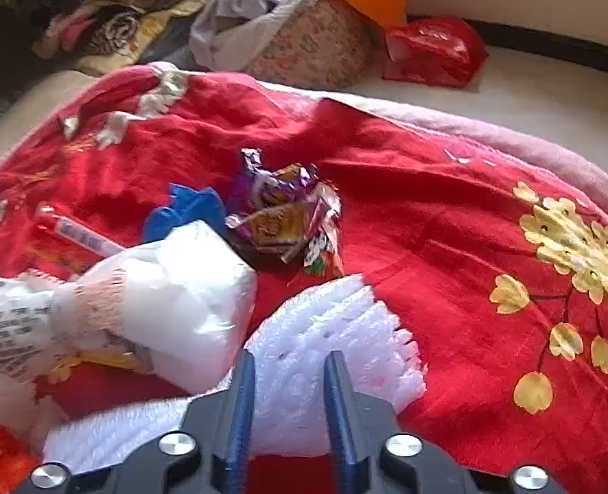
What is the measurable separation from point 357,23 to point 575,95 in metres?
0.747

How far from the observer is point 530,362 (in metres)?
0.142

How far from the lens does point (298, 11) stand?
3.831 ft

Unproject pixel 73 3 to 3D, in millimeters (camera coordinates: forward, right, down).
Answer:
(1215, -857, -927)

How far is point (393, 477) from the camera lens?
71 mm

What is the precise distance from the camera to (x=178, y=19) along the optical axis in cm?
141.6

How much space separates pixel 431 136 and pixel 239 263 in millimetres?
158

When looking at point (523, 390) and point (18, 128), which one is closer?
point (523, 390)

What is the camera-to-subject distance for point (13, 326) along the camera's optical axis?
0.156 metres

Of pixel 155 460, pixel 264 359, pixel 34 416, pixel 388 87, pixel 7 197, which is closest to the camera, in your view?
pixel 155 460

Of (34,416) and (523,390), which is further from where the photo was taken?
(34,416)

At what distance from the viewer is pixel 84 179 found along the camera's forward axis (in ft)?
1.265

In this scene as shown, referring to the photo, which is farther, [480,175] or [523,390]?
[480,175]

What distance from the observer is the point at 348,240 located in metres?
0.222

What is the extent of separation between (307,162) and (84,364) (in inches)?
7.21

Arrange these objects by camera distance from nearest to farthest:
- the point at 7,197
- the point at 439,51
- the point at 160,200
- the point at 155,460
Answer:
1. the point at 155,460
2. the point at 160,200
3. the point at 7,197
4. the point at 439,51

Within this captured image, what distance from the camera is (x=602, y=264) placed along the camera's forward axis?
164 millimetres

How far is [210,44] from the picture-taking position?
4.228 ft

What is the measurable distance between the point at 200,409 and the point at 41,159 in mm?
589

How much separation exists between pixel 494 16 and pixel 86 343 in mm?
1538

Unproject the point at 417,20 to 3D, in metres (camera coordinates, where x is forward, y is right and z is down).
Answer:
(1.398, 0.436, -0.861)

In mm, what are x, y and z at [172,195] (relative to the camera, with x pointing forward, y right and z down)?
(216, -70, -28)

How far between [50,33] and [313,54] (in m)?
1.014
